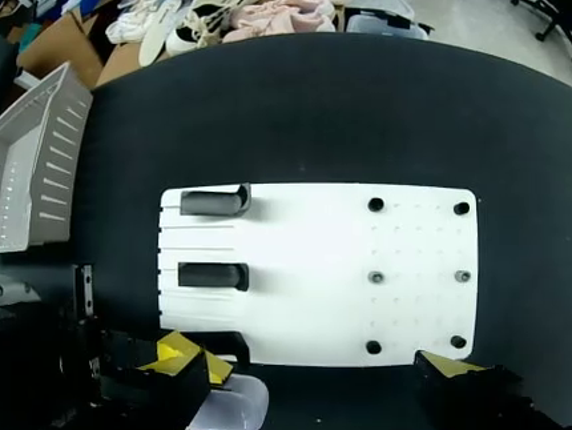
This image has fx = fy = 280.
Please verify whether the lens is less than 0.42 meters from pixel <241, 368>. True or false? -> True.
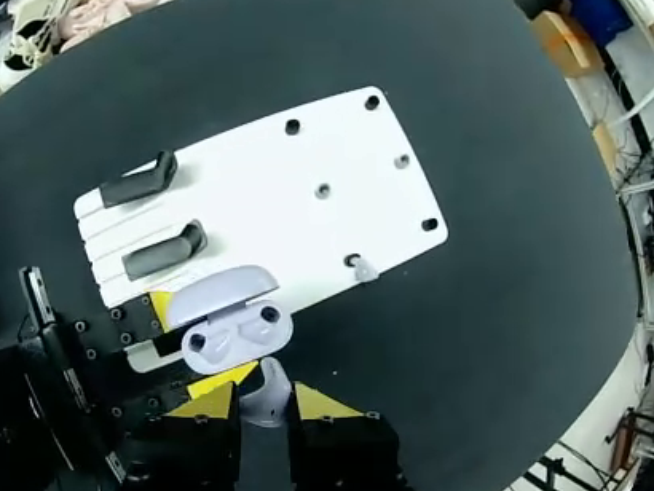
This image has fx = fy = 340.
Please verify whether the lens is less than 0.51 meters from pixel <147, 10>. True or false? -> True.
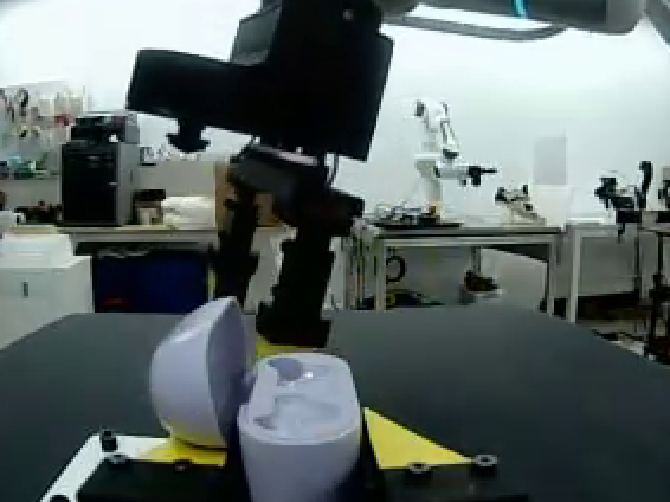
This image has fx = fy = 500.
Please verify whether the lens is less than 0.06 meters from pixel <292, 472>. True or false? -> False.
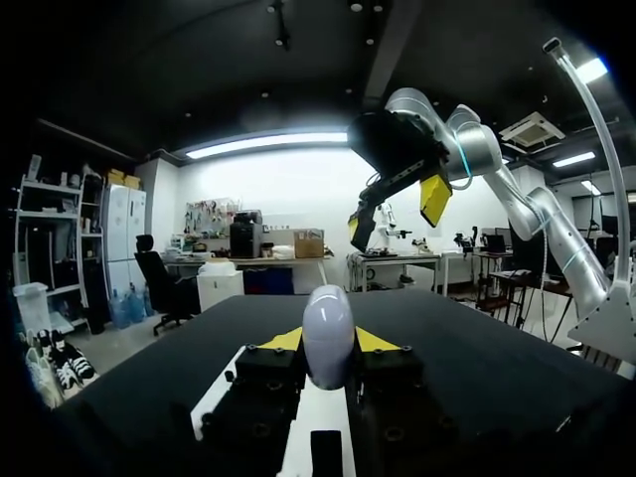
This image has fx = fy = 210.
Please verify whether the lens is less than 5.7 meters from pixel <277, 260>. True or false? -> True.
